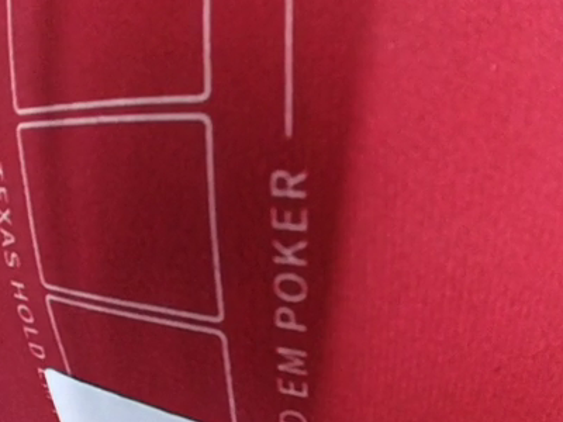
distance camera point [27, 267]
9.5 cm.

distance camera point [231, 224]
7.3 cm.

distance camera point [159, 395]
9.2 cm.

